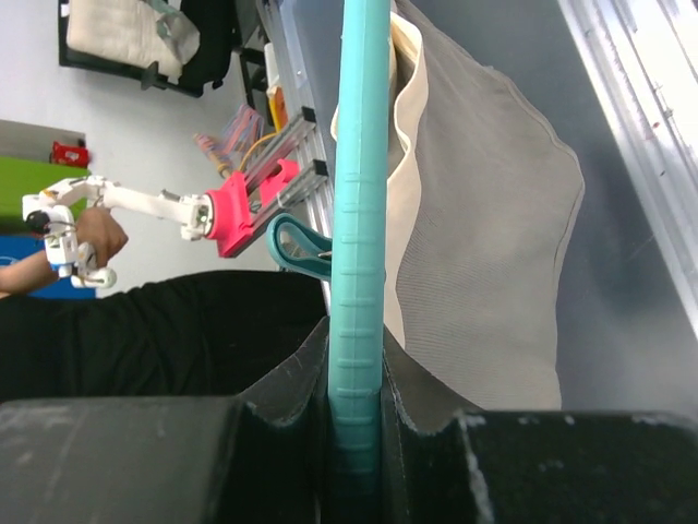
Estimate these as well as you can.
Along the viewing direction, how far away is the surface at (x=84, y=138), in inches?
81.1 in
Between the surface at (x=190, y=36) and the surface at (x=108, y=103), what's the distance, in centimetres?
56.6 cm
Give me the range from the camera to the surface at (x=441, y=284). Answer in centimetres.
19.9 cm
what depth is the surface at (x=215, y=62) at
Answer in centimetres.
202.7 cm
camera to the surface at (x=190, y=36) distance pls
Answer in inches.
78.1 in
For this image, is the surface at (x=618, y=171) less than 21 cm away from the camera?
Nope
